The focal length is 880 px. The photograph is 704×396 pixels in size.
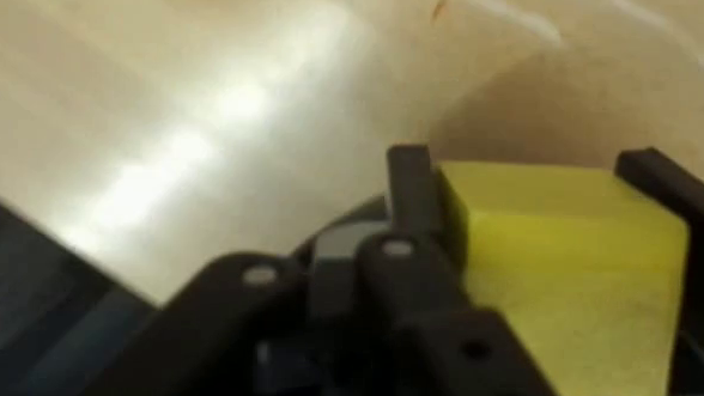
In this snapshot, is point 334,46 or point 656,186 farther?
point 334,46

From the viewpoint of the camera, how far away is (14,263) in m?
2.018

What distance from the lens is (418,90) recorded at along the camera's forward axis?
326mm

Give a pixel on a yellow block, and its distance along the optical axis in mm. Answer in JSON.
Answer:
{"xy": [577, 288], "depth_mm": 146}

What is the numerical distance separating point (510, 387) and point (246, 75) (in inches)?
11.05

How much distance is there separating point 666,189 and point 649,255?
14 mm

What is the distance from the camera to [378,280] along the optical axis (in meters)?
0.118

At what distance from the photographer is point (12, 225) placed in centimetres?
194.4

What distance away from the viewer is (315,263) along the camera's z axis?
0.131 metres

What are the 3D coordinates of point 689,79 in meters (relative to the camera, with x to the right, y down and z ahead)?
(0.110, -0.039, 0.282)

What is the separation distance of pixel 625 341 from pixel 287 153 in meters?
0.238

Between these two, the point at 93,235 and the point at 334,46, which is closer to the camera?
the point at 334,46

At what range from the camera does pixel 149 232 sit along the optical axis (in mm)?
432

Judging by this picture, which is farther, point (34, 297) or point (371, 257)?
point (34, 297)

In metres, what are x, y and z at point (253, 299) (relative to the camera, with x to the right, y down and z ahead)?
(-0.012, 0.013, 0.112)

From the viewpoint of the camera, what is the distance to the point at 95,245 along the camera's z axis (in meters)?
0.454

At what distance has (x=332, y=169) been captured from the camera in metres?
0.363

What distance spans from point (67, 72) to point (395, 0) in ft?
0.540
